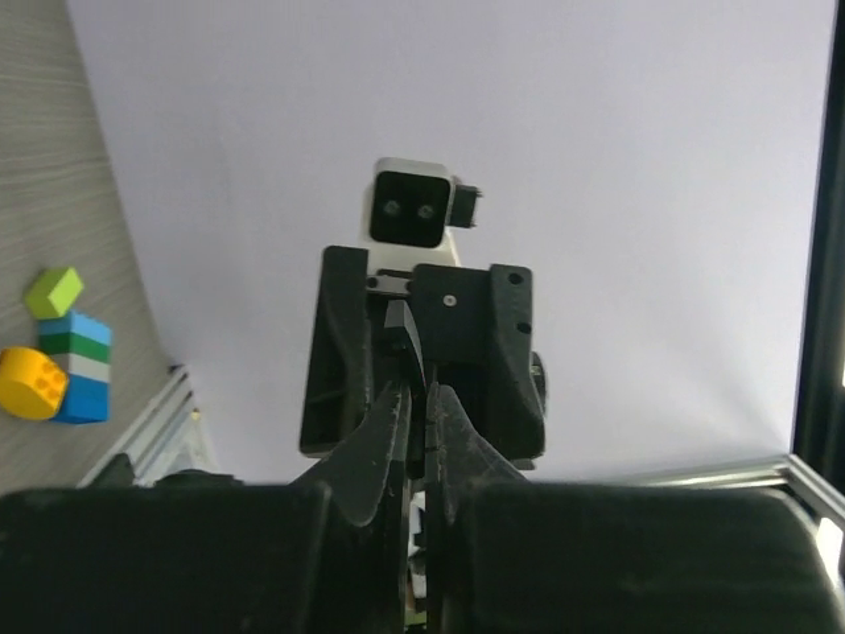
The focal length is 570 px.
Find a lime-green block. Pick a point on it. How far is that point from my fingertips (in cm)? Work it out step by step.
Where the fingertips would meet: at (411, 389), depth: about 14.9 cm
Lime-green block: at (56, 289), depth: about 52.4 cm
Ahead = object depth - fingertip depth = 52.4 - 14.9 = 37.5 cm
Right of the fingertips: about -33.8 cm
Down from the fingertips: about -4.5 cm
Total distance = sqrt(ahead^2 + right^2 + down^2) = sqrt(37.5^2 + (-33.8)^2 + (-4.5)^2) = 50.7 cm
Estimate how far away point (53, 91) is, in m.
0.594
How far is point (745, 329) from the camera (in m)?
0.856
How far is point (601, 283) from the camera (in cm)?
81.9
